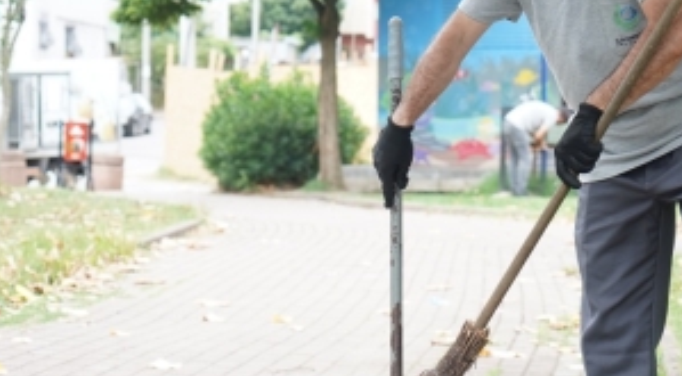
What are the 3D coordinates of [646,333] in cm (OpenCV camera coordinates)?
(84, 40, 461)

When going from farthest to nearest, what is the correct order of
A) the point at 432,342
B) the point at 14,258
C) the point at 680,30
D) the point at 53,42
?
the point at 53,42, the point at 14,258, the point at 432,342, the point at 680,30

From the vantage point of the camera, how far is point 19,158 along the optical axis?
28570 millimetres

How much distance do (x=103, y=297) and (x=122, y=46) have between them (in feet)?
183

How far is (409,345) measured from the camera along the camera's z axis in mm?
8796

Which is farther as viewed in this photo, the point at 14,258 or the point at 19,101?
the point at 19,101

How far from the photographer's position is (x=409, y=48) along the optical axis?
96.4 ft

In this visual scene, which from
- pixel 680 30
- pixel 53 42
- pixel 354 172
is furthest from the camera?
pixel 53 42

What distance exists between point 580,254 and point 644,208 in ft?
0.76

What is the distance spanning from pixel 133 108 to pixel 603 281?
49666 millimetres

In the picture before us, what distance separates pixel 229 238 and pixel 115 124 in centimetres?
2253

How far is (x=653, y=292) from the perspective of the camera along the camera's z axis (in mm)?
4617

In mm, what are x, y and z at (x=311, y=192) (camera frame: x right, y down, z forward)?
(-463, 72, 26564)

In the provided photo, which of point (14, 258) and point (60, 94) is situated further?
point (60, 94)

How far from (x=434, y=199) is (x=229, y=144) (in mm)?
5267

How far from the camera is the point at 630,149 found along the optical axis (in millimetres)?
4521

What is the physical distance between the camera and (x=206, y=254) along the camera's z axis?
1445 centimetres

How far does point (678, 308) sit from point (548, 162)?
49.8 feet

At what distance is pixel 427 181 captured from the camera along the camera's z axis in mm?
27530

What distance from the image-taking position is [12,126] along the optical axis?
111 feet

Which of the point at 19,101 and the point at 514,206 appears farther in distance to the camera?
the point at 19,101

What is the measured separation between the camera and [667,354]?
25.4 feet

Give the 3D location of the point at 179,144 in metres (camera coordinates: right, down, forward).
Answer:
(-3.33, -0.89, 35.05)
